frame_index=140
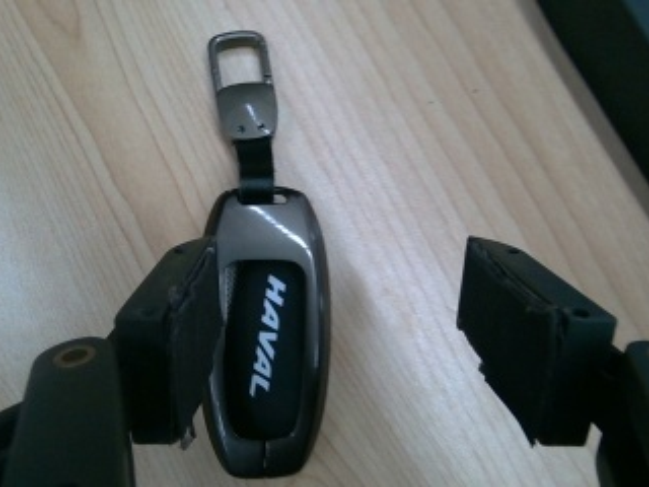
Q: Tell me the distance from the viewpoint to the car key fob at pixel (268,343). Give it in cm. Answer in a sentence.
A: The distance between the lens and the car key fob at pixel (268,343) is 13.3 centimetres.
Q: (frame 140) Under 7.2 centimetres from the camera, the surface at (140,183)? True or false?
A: False
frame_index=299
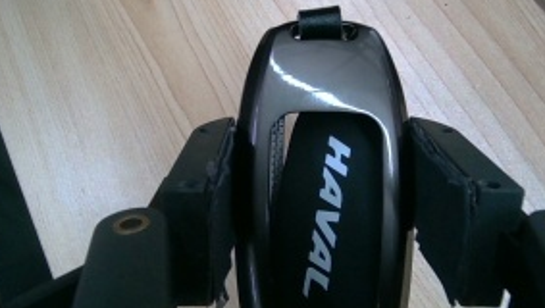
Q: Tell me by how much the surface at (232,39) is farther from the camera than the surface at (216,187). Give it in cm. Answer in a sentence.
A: In this image, the surface at (232,39) is behind the surface at (216,187) by roughly 13.0 centimetres.
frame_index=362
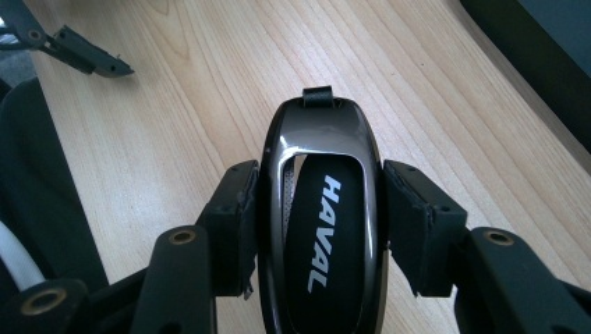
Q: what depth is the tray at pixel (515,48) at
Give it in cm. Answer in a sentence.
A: The camera sees the tray at pixel (515,48) at a depth of 16.7 centimetres.
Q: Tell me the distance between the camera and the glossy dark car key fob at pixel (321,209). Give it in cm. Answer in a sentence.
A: The camera sees the glossy dark car key fob at pixel (321,209) at a depth of 8.5 centimetres.
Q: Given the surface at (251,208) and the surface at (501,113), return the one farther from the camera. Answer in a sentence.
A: Between the surface at (251,208) and the surface at (501,113), the object deeper in the scene is the surface at (501,113).
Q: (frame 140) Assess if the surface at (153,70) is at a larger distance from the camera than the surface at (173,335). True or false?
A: True
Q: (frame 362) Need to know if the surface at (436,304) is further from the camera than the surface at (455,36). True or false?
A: False
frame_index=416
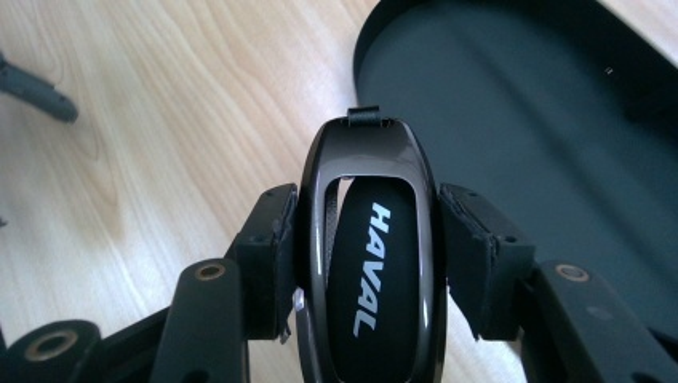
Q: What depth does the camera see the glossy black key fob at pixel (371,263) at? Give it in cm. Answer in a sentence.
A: Looking through the camera, the glossy black key fob at pixel (371,263) is about 8.4 centimetres away.
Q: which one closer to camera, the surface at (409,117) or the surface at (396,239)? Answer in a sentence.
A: Looking at the surface at (409,117) and the surface at (396,239), the camera sits closer to the surface at (396,239).
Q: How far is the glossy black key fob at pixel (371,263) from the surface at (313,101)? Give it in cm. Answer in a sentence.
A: Going straight from the glossy black key fob at pixel (371,263) to the surface at (313,101) covers 17.6 centimetres.
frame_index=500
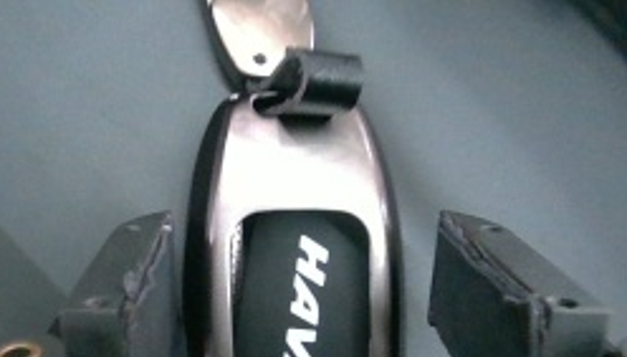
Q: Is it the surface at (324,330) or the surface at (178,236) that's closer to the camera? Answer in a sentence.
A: The nearer to the camera, of the surface at (324,330) and the surface at (178,236), is the surface at (324,330).
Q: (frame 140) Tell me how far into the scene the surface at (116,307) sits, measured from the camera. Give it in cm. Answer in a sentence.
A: From the lens, the surface at (116,307) is about 14.4 centimetres away.
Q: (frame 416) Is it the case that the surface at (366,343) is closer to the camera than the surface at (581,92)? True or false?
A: True
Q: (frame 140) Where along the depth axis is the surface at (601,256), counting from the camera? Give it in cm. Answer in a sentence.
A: The camera sees the surface at (601,256) at a depth of 16.8 centimetres.
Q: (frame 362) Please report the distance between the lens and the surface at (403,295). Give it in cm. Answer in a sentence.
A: The camera is separated from the surface at (403,295) by 15.6 centimetres.
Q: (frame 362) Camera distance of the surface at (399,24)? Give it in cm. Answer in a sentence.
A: The camera sees the surface at (399,24) at a depth of 18.8 centimetres.
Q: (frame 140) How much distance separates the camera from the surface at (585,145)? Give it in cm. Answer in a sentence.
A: The picture puts the surface at (585,145) at a depth of 17.3 centimetres.
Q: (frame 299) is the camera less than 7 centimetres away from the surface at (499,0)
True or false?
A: False
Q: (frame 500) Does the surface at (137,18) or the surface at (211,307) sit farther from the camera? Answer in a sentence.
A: In terms of distance to the camera, between the surface at (137,18) and the surface at (211,307) the larger belongs to the surface at (137,18).
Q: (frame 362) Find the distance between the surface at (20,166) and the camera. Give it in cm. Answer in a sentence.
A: From the lens, the surface at (20,166) is about 26.1 centimetres away.
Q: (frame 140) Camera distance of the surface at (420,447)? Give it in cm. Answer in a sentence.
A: The surface at (420,447) appears at a camera distance of 15.1 centimetres.
